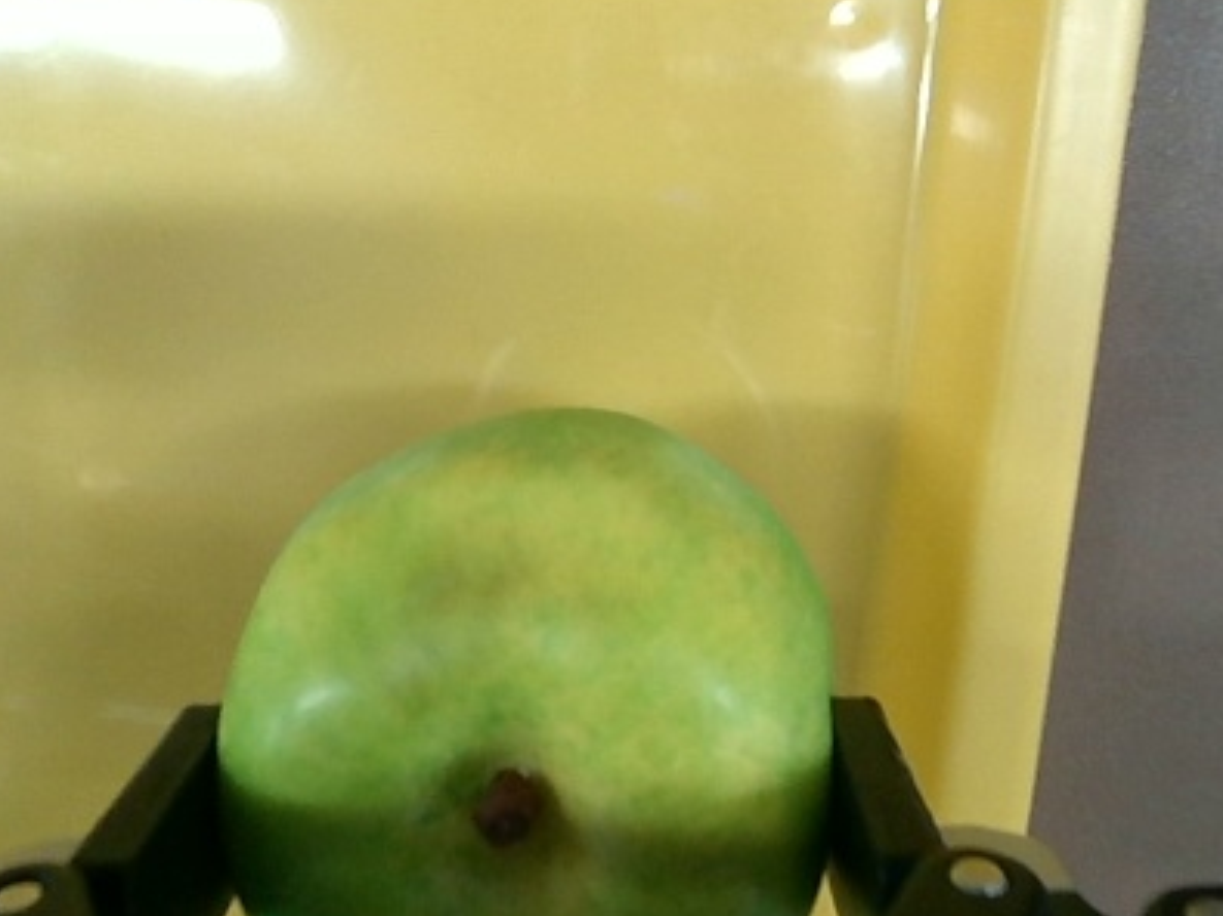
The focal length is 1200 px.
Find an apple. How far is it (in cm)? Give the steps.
Position in the image: (524, 719)
Endpoints: (221, 725), (831, 725)
Apparent span = 831 − 221 = 610 px
Actual span ≈ 7.0 cm
Distance = focal length × actual span ÷ apparent span = 1200 × 7.0 ÷ 610 = 13.8 cm
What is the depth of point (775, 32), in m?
0.20
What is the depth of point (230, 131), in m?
0.21
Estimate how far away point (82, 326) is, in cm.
21.5
